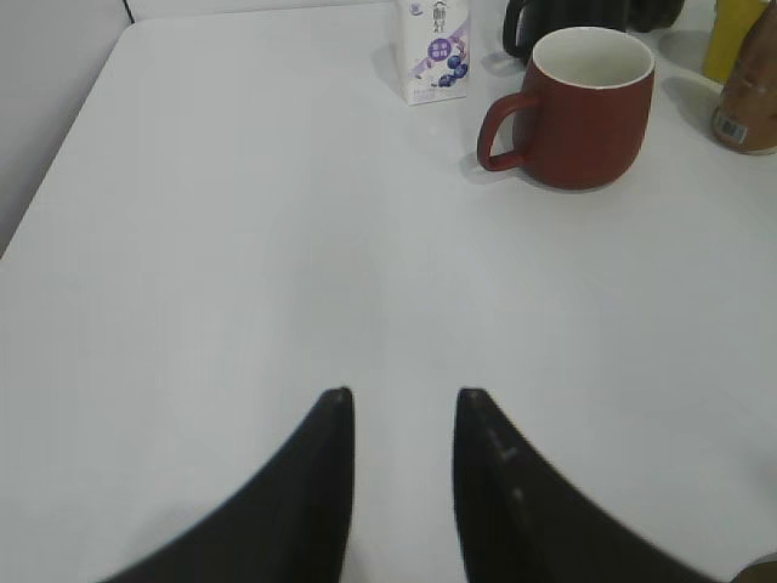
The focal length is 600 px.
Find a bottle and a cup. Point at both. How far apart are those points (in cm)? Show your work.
Bottle: at (746, 115), depth ≈ 42.4 cm
Cup: at (580, 106), depth ≈ 37.6 cm
Offset across the image ≈ 13.1 cm
Depth offset = 42.4 - 37.6 = 4.8 cm
Straight-line distance = sqrt(offset across the image^2 + depth offset^2) = sqrt(13.1^2 + 4.8^2) = 14.0 cm
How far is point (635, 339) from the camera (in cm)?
33.8
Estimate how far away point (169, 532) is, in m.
0.281
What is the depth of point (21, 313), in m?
0.375
